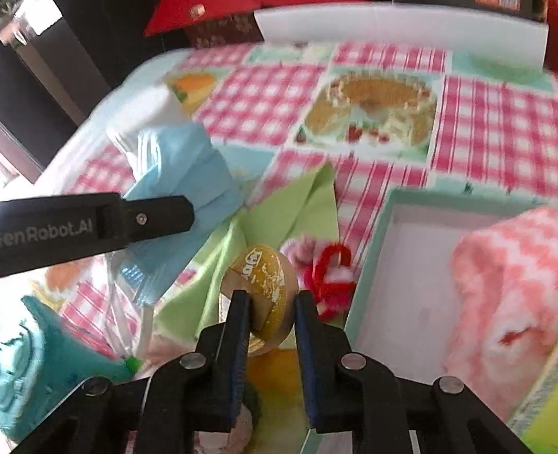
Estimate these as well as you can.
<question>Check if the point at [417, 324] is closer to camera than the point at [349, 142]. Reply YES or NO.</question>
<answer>YES</answer>
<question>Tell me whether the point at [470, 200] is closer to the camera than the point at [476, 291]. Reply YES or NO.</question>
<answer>NO</answer>
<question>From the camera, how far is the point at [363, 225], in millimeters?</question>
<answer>202 mm</answer>
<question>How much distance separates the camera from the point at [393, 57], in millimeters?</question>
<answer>283 mm</answer>
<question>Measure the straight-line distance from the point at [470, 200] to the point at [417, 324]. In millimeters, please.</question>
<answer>73 mm</answer>
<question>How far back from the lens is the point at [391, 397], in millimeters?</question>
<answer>64 mm</answer>
